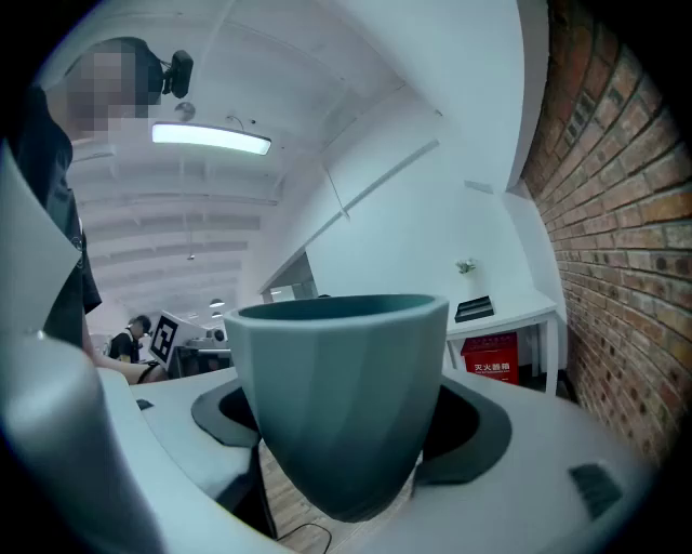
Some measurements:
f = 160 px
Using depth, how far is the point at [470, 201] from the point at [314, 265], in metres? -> 2.13 m.
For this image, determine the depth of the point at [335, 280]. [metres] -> 2.21 m.
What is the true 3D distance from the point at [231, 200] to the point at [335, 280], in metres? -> 2.45 m.
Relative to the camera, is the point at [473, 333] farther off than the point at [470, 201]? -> No.
